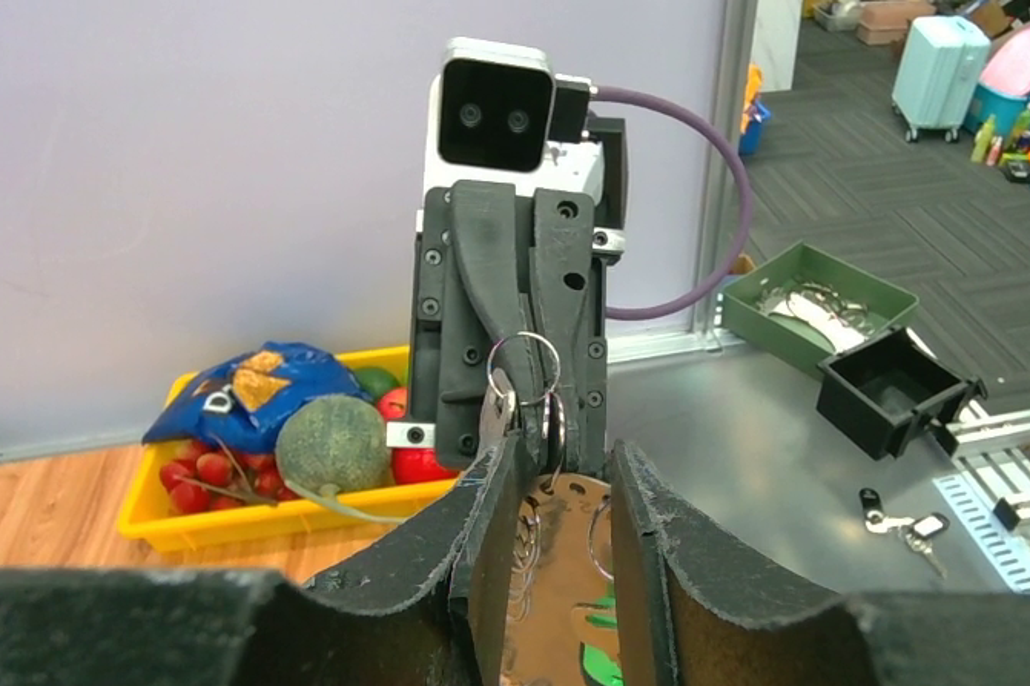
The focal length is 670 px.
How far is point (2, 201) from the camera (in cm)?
69.0
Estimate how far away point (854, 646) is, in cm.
3.4
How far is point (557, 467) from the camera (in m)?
0.156
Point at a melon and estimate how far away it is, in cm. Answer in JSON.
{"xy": [332, 448], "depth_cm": 68.2}
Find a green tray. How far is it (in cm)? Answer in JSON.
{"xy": [779, 333], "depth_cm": 89.9}
